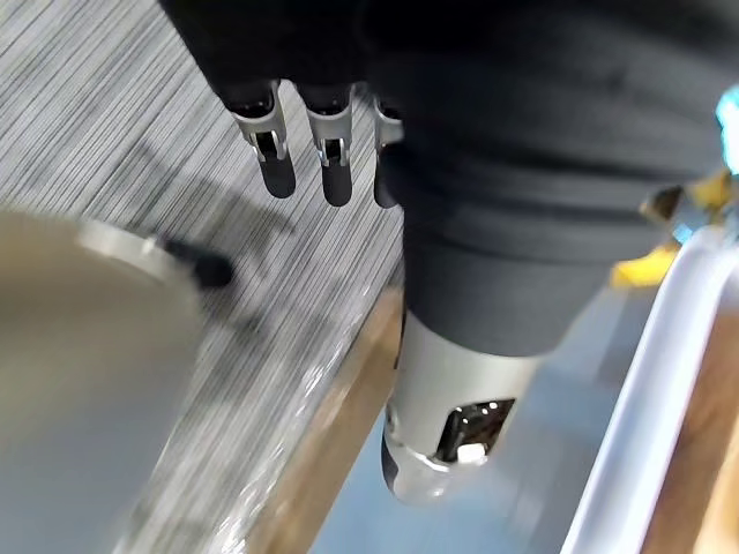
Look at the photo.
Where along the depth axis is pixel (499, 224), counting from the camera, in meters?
0.061 m
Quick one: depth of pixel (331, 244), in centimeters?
62.0 cm
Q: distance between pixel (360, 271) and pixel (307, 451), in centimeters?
32.6 cm
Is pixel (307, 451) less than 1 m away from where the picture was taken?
yep
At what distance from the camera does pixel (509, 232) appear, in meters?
0.061 m
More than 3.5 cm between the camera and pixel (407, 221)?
yep
